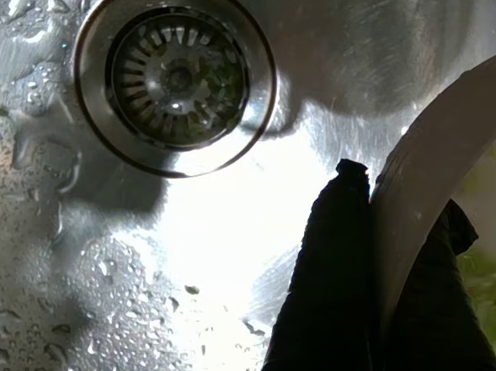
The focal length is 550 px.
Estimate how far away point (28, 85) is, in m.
0.32
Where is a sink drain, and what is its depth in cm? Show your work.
Pixel: (175, 71)
Edges: (79, 98), (269, 56)
Size in the image = √((269 - 79)² + (98 - 56)²) = 195 px
Real size ≈ 11.8 cm
Depth = focal length × real size / size in the image = 550 × 11.8 / 195 = 33.3 cm
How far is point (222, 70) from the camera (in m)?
0.34
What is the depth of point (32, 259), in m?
0.35
